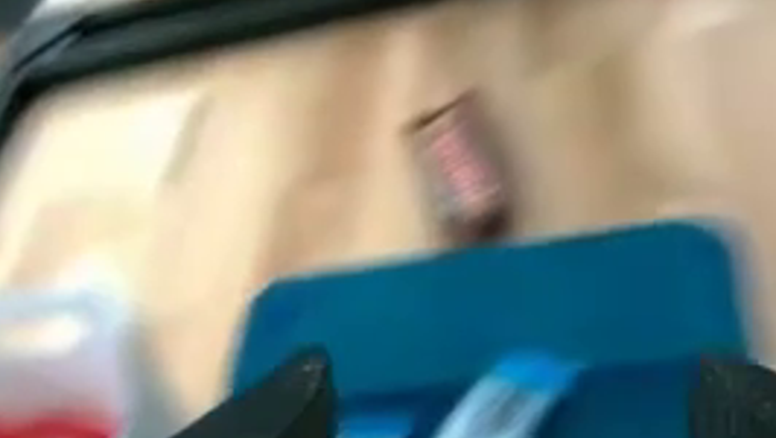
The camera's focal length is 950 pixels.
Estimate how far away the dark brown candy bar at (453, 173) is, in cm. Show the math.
True span ≈ 4.2 cm
Endpoints: (423, 183), (501, 158)
Apparent span = √((501 - 423)² + (183 - 158)²) = 82 px
Distance = focal length · true span / apparent span = 950 · 4.2 / 82 = 48.7 cm
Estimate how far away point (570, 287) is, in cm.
35.5
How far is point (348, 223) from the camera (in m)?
0.485
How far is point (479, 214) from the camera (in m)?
0.437
